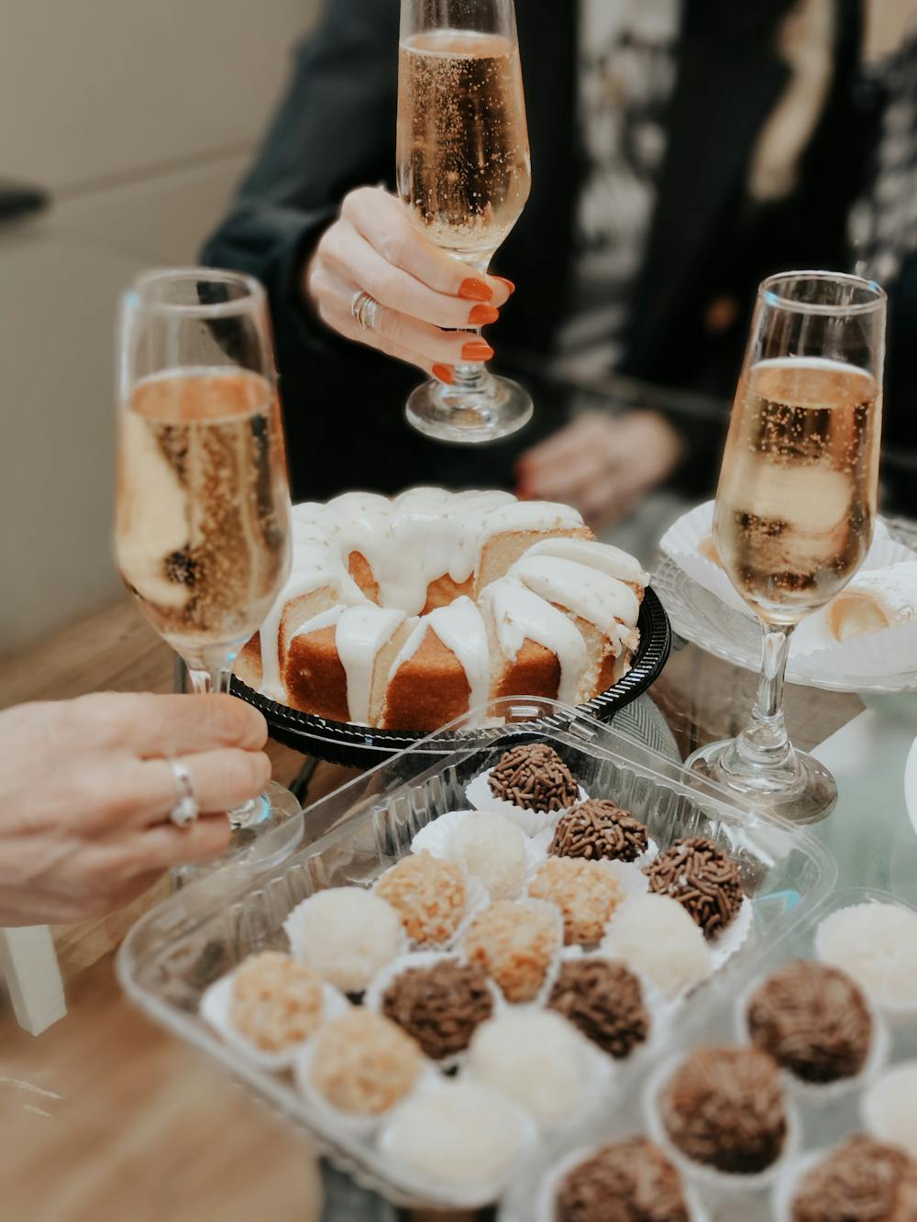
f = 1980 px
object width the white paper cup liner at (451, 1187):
3.9 cm
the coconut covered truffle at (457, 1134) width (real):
3.6 cm
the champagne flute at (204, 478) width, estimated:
4.9 cm
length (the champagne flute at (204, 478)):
17.5 cm
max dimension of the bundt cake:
15.3 cm
